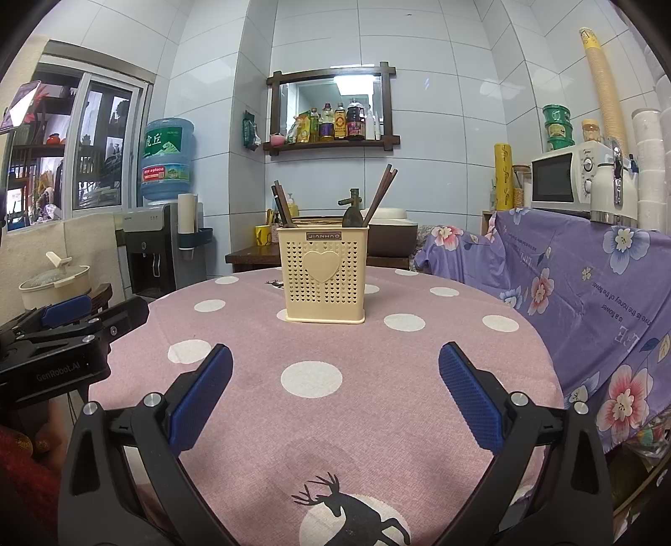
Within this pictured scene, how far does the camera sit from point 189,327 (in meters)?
0.381

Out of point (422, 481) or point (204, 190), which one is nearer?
point (422, 481)

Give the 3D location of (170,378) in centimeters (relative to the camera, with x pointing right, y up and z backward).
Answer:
(-19.9, -12.9, -24.6)

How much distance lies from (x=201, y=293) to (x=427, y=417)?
1.800 ft

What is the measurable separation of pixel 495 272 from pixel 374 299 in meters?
0.686

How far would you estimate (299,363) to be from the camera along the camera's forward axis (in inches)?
11.95

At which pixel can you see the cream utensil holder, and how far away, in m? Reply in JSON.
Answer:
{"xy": [325, 275], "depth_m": 0.397}

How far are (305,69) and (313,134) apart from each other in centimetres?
50.7

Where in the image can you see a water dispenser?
[161, 234]

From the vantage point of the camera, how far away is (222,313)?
45.0 cm

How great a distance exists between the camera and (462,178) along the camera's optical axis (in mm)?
1263

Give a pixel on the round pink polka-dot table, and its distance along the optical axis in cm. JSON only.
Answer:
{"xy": [335, 420], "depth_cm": 20.8}

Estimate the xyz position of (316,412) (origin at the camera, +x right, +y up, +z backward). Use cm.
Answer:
(-1.8, -13.3, -21.8)

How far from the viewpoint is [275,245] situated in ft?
4.253

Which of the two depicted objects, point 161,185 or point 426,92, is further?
point 426,92

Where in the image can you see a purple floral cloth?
[587,286]

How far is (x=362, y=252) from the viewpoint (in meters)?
0.382

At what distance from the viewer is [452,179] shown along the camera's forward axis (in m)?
1.275

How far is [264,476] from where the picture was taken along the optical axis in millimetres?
141

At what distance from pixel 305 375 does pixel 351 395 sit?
62 mm

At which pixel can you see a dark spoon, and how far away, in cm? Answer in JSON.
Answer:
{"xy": [351, 219], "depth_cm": 42.7}

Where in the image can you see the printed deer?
(352, 512)

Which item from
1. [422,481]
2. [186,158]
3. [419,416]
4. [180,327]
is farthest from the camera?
[186,158]
